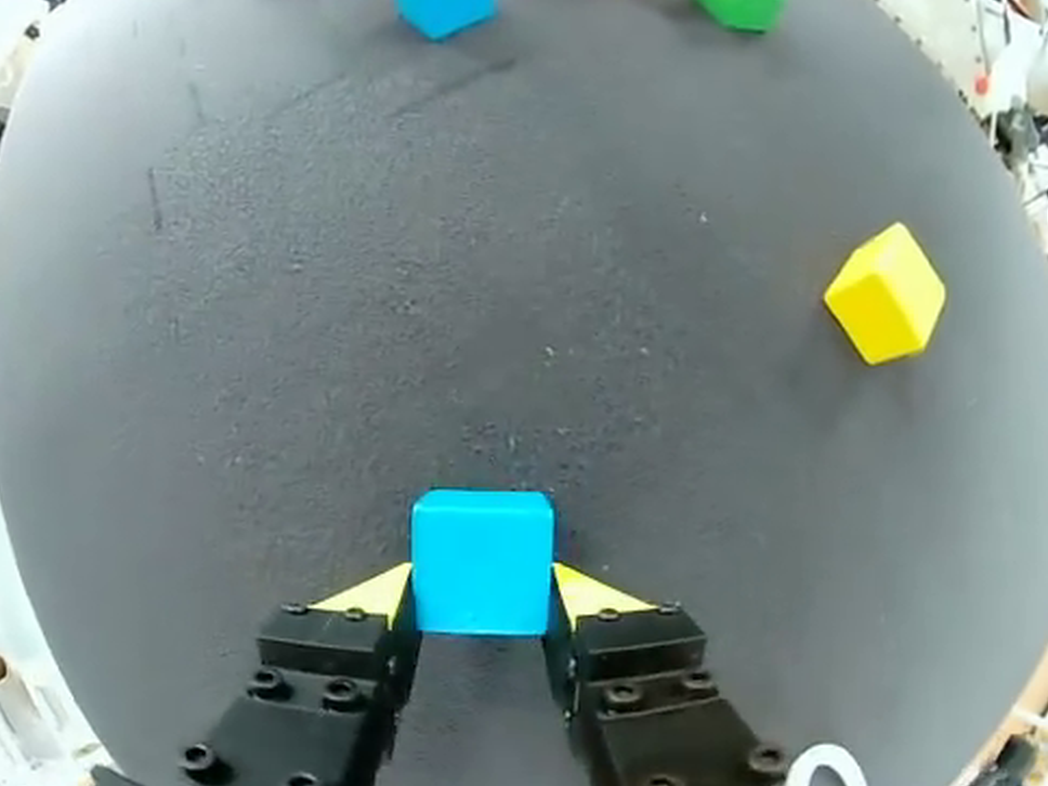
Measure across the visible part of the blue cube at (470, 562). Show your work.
Physical size: about 3.1 cm
Endpoints: (412, 562), (553, 562)
Size in the image = 553 - 412 = 141 px
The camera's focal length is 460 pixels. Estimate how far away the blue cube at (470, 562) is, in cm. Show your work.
Distance from the camera = focal length * physical size / size in the image = 460 * 3.1 / 141 = 10.1 cm
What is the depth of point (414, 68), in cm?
14.1
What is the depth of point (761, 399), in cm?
11.8
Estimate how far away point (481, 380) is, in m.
0.12
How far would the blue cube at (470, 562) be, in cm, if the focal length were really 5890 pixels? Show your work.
Distance from the camera = focal length * physical size / size in the image = 5890 * 3.1 / 141 = 129.5 cm
